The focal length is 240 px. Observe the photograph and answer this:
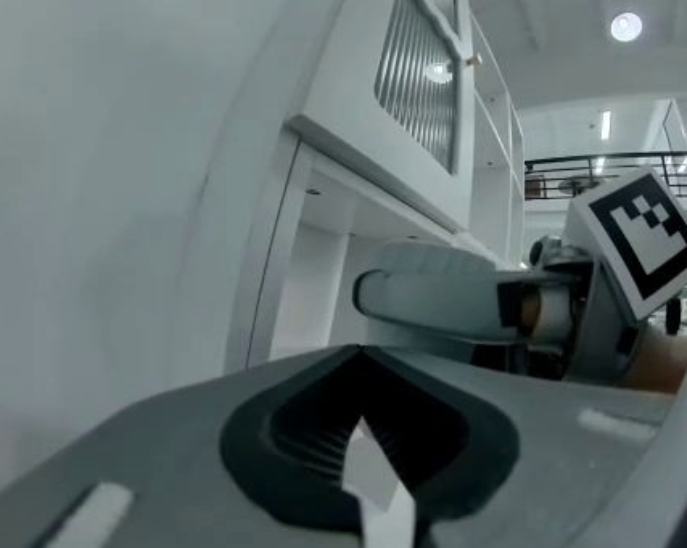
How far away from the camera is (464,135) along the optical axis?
0.956 ft

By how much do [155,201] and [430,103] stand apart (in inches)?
14.55

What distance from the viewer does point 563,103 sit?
110.61 inches

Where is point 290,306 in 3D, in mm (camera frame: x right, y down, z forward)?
(-93, 57, 429)

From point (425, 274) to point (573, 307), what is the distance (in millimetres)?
75

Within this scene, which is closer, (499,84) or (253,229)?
(253,229)

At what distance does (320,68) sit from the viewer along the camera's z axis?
0.413ft

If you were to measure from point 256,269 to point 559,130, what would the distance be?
6.09 m

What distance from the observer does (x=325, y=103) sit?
0.13 meters

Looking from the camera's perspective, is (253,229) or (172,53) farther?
(172,53)

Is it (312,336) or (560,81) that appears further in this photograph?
(560,81)

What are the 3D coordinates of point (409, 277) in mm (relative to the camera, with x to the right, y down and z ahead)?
(30, 2, 110)

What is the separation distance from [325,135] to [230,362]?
15.6 cm

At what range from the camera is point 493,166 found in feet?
2.00

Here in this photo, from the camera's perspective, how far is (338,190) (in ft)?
0.63

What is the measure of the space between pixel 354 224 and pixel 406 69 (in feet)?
0.67

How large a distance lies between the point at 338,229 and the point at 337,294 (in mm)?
149

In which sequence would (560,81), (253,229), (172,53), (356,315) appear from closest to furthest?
(253,229) < (172,53) < (356,315) < (560,81)

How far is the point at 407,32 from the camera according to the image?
19.2 centimetres

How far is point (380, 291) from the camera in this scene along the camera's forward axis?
0.379 ft

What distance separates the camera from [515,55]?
3041 mm

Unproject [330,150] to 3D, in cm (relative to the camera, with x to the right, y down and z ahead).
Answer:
(-1.0, -8.8, 15.8)

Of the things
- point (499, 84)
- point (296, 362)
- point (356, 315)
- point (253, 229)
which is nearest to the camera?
point (296, 362)
